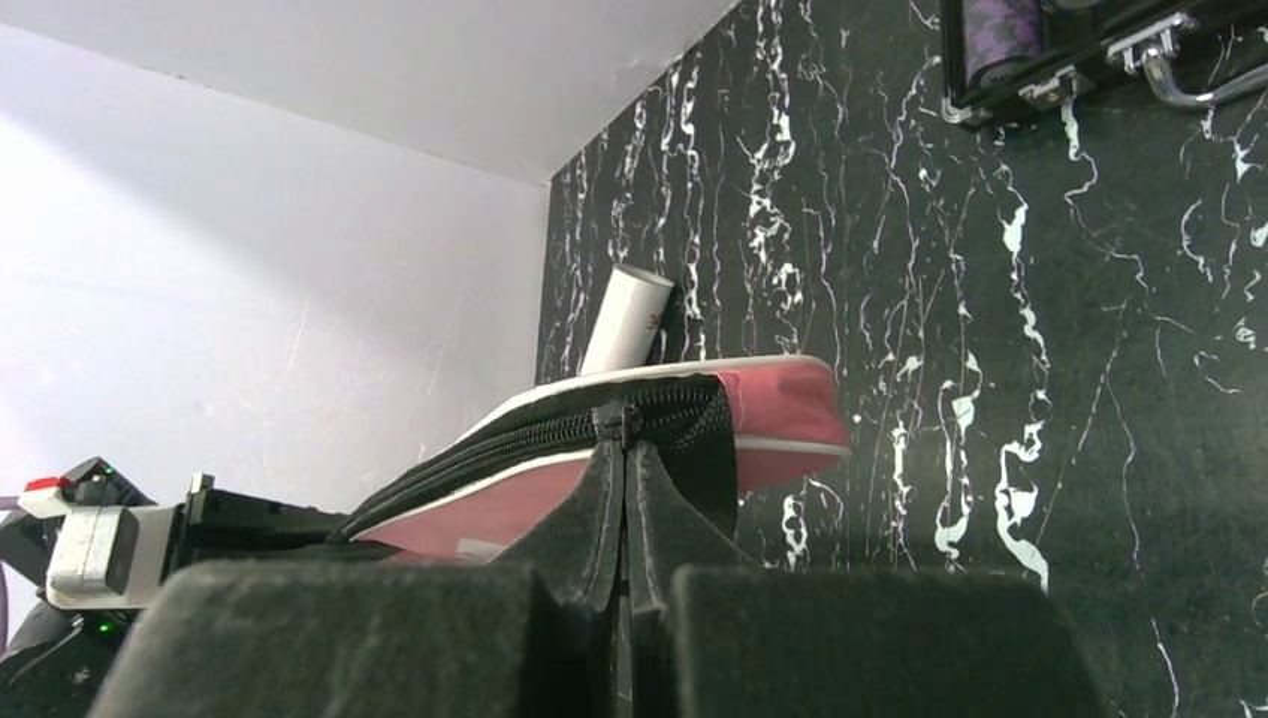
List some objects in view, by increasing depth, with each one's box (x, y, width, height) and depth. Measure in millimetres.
- black case: [941, 0, 327, 132]; 322 mm
- white cylinder: [579, 265, 95, 110]; 650 mm

